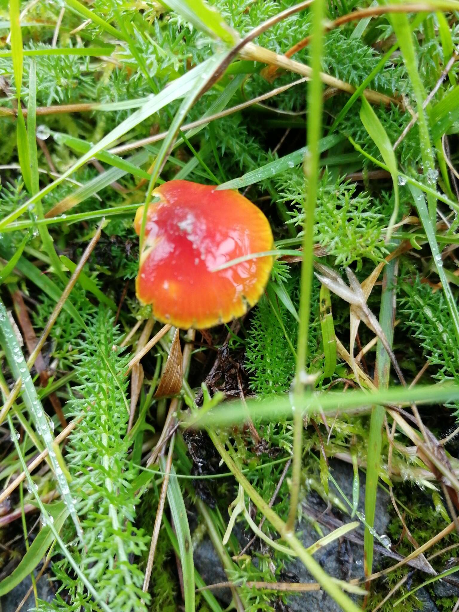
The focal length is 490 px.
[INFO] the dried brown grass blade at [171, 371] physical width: 4 mm.
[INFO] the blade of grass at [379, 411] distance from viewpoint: 105 mm.
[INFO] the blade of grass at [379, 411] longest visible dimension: 91 mm.
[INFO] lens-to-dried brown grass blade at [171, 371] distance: 110 mm.
